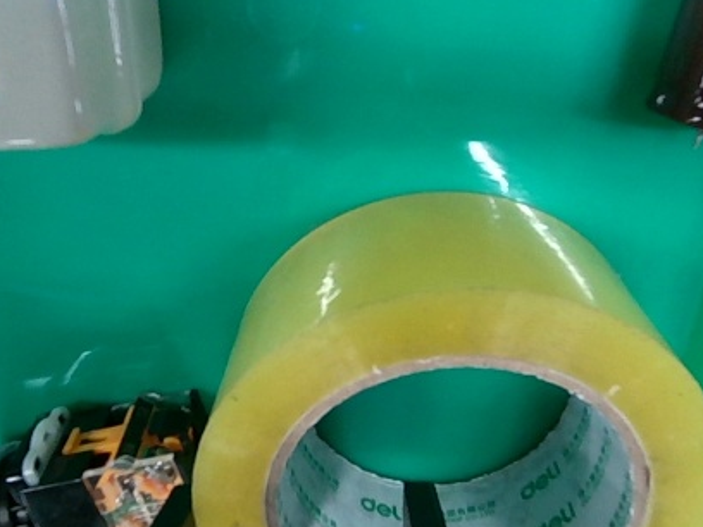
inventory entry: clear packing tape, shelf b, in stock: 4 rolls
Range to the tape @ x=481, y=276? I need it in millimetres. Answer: 121
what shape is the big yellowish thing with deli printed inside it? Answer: it's a thick ring with a round hole through the middle.
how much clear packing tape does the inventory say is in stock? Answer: 4 rolls
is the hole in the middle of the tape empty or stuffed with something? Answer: mostly empty
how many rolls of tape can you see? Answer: just one
